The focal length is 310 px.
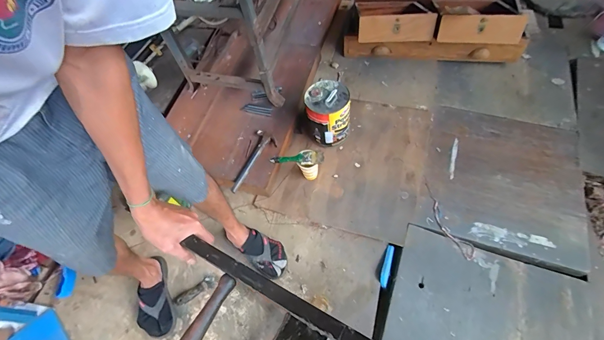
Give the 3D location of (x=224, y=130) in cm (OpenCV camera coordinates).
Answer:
(-33.2, -16.6, 130.9)

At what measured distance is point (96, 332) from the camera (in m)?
1.02

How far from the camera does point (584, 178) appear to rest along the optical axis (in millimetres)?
1190

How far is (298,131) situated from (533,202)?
91.9cm

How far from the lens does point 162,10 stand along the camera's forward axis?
12.82 inches

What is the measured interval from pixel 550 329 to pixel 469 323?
253mm

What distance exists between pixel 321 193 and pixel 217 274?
0.47 metres

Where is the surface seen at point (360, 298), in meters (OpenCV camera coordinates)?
(0.189, 0.416, 0.993)

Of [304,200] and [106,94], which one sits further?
[304,200]

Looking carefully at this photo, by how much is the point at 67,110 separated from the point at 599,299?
1.49 m

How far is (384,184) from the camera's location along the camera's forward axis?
1.14 meters

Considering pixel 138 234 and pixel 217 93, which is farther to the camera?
pixel 217 93

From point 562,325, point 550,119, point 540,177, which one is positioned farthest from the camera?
point 550,119

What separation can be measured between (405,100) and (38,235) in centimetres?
130.8

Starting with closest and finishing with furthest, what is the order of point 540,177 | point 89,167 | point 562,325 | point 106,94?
point 106,94
point 89,167
point 562,325
point 540,177

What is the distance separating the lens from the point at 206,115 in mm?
1368

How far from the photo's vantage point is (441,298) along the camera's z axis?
3.186 ft

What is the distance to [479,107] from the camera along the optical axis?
135.1cm

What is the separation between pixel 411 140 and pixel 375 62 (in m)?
0.46

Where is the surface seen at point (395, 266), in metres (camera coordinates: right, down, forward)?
(0.310, 0.318, 1.014)

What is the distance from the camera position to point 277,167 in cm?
119.7

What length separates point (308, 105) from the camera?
1127 millimetres
